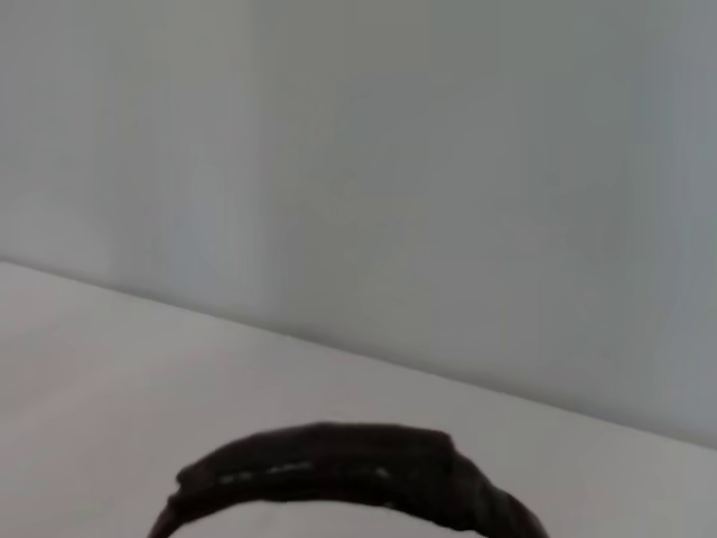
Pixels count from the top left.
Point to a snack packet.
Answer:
Not in frame.
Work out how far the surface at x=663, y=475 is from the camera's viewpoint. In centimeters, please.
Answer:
38.6
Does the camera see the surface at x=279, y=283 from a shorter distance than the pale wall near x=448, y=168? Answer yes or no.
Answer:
No.
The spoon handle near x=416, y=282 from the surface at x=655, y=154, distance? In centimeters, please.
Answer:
No spoon handle in view.
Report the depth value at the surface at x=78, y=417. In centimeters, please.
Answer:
45.8
